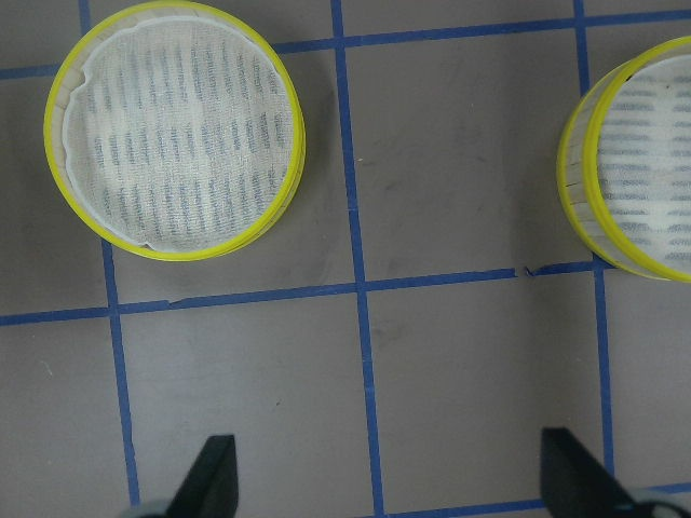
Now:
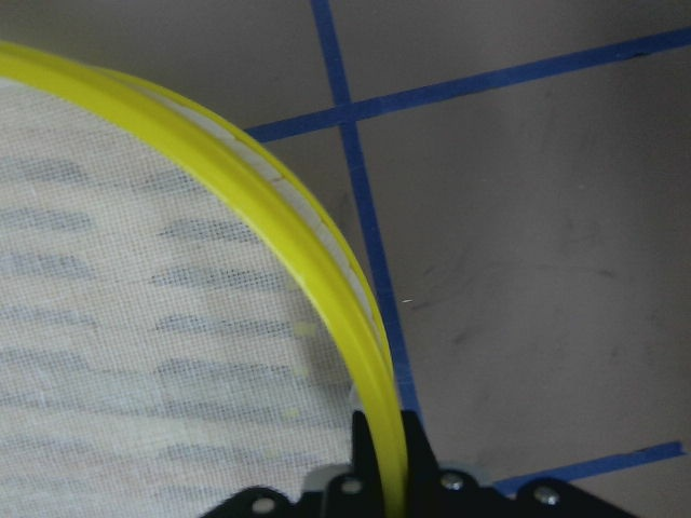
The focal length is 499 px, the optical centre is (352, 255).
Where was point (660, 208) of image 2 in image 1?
[517, 125]
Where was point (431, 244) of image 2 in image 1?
[379, 127]
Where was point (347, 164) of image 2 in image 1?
[335, 72]
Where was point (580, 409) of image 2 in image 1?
[456, 240]
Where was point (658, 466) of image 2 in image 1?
[499, 283]
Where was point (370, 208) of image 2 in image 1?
[346, 101]
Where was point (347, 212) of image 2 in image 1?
[332, 101]
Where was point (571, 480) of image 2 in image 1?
[446, 283]
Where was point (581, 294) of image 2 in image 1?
[464, 170]
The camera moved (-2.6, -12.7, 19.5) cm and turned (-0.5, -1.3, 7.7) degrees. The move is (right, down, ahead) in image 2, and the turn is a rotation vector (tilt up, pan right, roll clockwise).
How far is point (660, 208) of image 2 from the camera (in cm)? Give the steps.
Same point in image 1: (517, 125)
Lens distortion: small
Without the rotation = (517, 125) rotated by (0.5, 1.3, -7.7) degrees = (511, 97)
Disparity in x = 511 - 660 = -149 px
Pixels from centre = 511 - 352 = 159 px
Depth = (focal length · move right - pixels from centre · move ahead) / disparity = (499 · (-2.6) - 159 · 19.5) / (-149) = (-1297.4 - 3100.5) / (-149) = -4397.9 / (-149) = 29.5 cm
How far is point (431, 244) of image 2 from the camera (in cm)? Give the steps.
Same point in image 1: (379, 127)
Lens distortion: small
Without the rotation = (379, 127) rotated by (0.5, 1.3, -7.7) degrees = (373, 119)
Disparity in y = 119 - 244 = -125 px
Pixels from centre = 119 - 255 = -136 px
Depth = (focal length · move down - pixels from centre · move ahead) / disparity = (499 · (-12.7) - (-136) · 19.5) / (-125) = (-6337.3 - (-2652)) / (-125) = -3685.3 / (-125) = 29.5 cm
